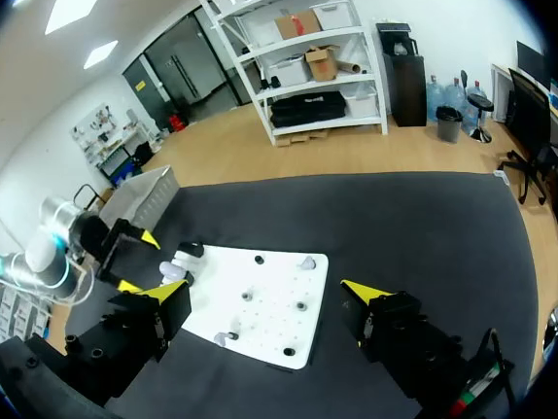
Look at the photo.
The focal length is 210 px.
Find the depth of pixel (x=156, y=262). [centimetres]
Answer: The depth is 39.9 centimeters.
Which sits further from the lens, pixel (x=244, y=201) or pixel (x=254, y=37)?
Answer: pixel (x=254, y=37)
How far apart, point to point, are pixel (x=254, y=37) and pixel (x=164, y=345) in centimetres?
Answer: They're about 219.7 centimeters apart.
For this photo, is pixel (x=173, y=339) or pixel (x=192, y=183) closer to the camera?
Answer: Pixel (x=173, y=339) is nearer.
Say the depth of pixel (x=273, y=145). [centimetres]
Answer: About 208.9 centimeters from the camera.
How much distance separates the camera from pixel (x=164, y=345) in centimetres?
Answer: Approximately 6.0 centimeters.
